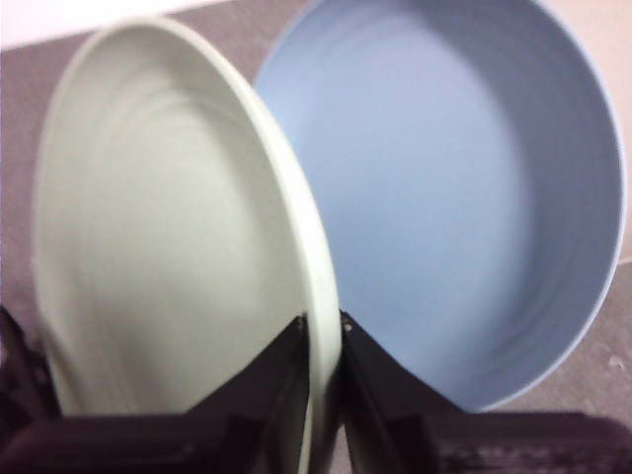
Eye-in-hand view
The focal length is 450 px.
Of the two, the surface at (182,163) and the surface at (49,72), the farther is the surface at (49,72).
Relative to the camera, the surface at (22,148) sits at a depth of 13.4 in.
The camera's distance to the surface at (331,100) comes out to 9.4 in.
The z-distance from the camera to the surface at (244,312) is 6.3 in.
